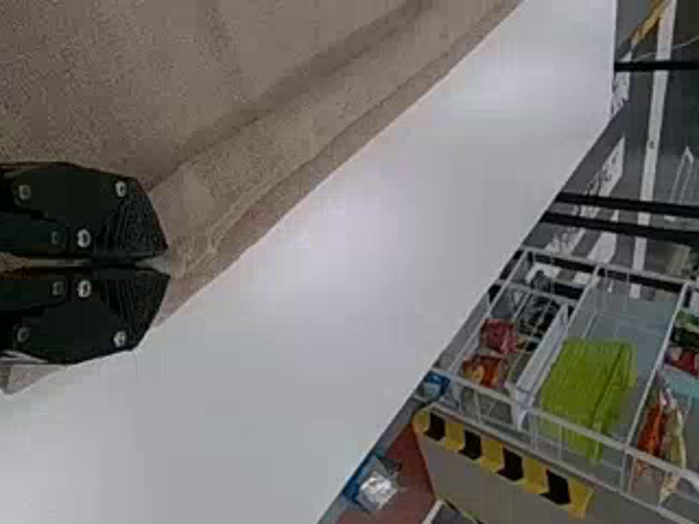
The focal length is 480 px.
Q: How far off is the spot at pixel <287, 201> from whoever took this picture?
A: That's 30.8 centimetres.
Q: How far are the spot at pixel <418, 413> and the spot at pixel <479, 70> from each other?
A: Around 209.5 centimetres.
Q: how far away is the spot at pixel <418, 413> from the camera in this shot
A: 237.0 centimetres or so.
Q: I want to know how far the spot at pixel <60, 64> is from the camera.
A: Depth: 20.8 centimetres.
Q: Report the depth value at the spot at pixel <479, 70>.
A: Depth: 51.7 centimetres.
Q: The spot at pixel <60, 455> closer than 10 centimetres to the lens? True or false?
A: false
